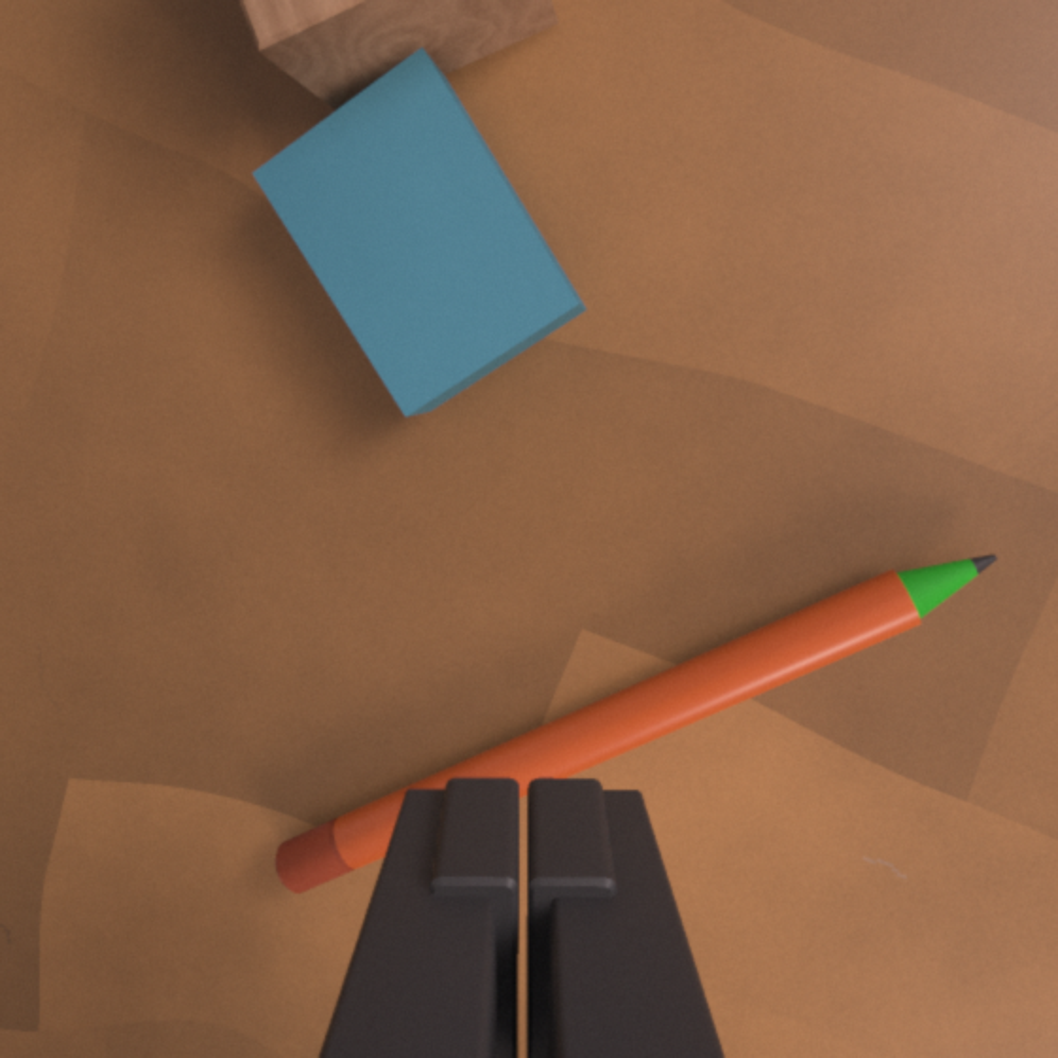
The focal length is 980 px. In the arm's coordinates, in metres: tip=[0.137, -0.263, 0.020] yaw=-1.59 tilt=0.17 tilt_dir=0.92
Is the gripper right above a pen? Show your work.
Pen: at (650, 707)
Spot straight below the gripper: (577, 688)
Gap right in the picture ≈ 0.012 m
Gap up in the picture ≈ 0.000 m
Picture right, in the arm's axes = (cos(yaw), sin(yaw)) = (cos(-1.59), sin(-1.59)) = (-0.019, -1.000)
Picture up, in the arm's axes = (-sin(yaw), cos(yaw)) = (1.000, -0.019)
Move = gap right × picture right + gap up × picture up = 0.012 × (-0.019, -1.000) + 0.000 × (1.000, -0.019) = (0.000, -0.012) m
New position = tip + move = (0.137, -0.263) + (0.000, -0.012) = (0.137, -0.275) m
Length of the move = √(0.000² + (-0.012)²) = 0.012 m
Lined up (within 0.02 m)? 0.012 < 0.02, so yes
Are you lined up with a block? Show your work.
Block: at (418, 237)
Spot straight below the gripper: (577, 688)
Gap right in the picture ≈ -0.022 m
Gap up in the picture ≈ 0.072 m
Picture right, in the arm's axes = (cos(yaw), sin(yaw)) = (cos(-1.59), sin(-1.59)) = (-0.019, -1.000)
Picture up, in the arm's axes = (-sin(yaw), cos(yaw)) = (1.000, -0.019)
Move = gap right × picture right + gap up × picture up = -0.022 × (-0.019, -1.000) + 0.072 × (1.000, -0.019) = (0.072, 0.021) m
New position = tip + move = (0.137, -0.263) + (0.072, 0.021) = (0.209, -0.242) m
Length of the move = √(0.072² + 0.021²) = 0.075 m
Lined up (within 0.02 m)? 0.075 ≥ 0.02, so no
